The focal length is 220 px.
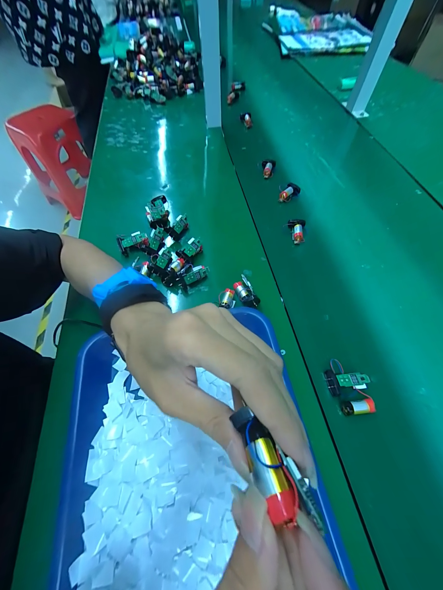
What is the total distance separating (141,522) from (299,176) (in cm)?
66.8

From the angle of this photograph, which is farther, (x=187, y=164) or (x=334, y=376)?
(x=187, y=164)

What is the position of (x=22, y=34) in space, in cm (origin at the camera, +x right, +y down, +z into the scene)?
(-73.9, -96.9, 82.8)

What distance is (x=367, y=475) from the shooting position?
0.956ft

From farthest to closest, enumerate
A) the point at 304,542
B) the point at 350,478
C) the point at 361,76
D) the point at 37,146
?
the point at 37,146 → the point at 361,76 → the point at 350,478 → the point at 304,542

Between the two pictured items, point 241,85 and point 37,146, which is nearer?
point 241,85

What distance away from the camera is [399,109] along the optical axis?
678 millimetres

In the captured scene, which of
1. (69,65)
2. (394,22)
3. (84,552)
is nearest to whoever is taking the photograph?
(84,552)

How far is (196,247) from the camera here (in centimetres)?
39.0

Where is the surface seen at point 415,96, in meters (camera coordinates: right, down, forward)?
(0.600, -0.616, 0.700)

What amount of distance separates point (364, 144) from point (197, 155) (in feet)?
1.46

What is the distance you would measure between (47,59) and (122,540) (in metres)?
1.48

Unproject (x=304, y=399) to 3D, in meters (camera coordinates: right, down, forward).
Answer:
(0.176, 0.222, 0.474)

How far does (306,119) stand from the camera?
68.8 cm

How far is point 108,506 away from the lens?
0.22 m

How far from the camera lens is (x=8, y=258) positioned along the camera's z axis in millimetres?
229

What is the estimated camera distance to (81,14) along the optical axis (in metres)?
0.86

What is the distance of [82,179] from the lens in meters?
1.81

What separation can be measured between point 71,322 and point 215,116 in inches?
35.81

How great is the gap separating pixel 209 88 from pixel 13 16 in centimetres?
74.7

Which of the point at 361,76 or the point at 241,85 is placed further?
the point at 241,85

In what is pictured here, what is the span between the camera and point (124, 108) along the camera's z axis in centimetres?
69.9

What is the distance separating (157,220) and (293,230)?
0.26 metres
